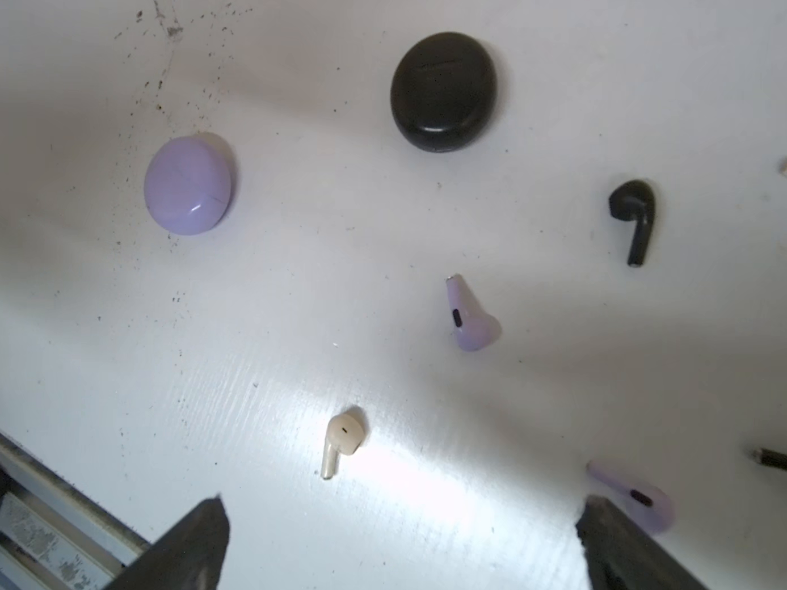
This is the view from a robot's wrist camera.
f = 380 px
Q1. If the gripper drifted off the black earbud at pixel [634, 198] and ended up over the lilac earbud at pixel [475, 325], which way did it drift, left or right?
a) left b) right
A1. a)

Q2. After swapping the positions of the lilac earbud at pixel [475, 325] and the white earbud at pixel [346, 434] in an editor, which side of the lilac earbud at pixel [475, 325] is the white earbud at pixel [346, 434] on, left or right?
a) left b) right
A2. b)

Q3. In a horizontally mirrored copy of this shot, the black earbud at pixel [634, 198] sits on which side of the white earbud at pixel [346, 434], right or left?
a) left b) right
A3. a)

